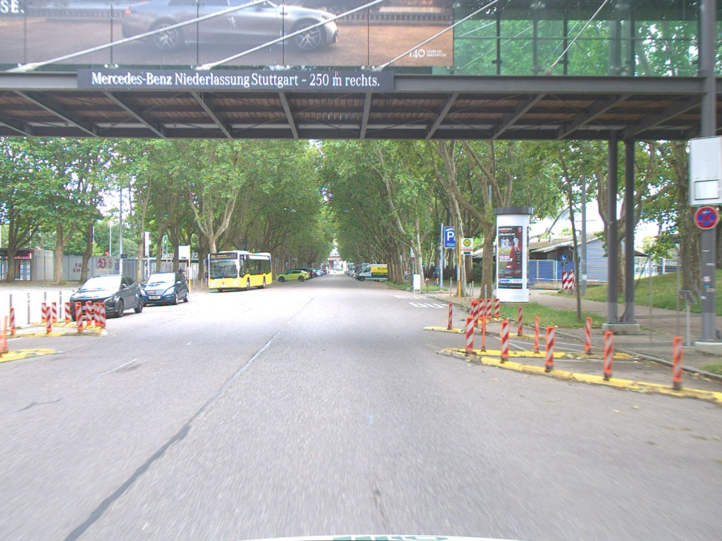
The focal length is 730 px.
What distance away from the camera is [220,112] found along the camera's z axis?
53.8 feet

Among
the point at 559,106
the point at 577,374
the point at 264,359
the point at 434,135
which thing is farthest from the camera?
the point at 434,135

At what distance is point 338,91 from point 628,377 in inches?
281

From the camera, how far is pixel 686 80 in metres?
14.1

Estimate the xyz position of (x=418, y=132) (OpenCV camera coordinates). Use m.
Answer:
(1.50, -3.43, 19.01)

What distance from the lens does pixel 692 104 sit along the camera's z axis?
15.2 m

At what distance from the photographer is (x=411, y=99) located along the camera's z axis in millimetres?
15344

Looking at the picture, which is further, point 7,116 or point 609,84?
point 7,116

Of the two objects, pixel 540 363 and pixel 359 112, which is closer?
pixel 540 363

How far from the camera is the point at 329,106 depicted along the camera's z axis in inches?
640

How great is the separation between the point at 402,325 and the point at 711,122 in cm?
928

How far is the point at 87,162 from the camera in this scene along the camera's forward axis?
203 feet

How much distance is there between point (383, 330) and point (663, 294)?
2079 centimetres

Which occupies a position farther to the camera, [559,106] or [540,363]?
[559,106]

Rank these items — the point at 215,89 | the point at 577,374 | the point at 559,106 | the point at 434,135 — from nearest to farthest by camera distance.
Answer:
the point at 577,374, the point at 215,89, the point at 559,106, the point at 434,135

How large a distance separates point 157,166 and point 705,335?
50.9 m

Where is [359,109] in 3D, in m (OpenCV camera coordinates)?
(-0.03, -3.49, 16.51)

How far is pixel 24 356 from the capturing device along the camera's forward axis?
43.3ft

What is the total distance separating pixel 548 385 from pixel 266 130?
11.2m

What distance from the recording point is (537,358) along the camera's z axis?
13.6 metres

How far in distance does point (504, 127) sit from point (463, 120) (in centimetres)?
100

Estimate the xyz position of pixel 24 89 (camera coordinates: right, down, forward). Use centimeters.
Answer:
(-639, -328, 1373)

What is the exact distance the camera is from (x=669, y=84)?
14151 millimetres
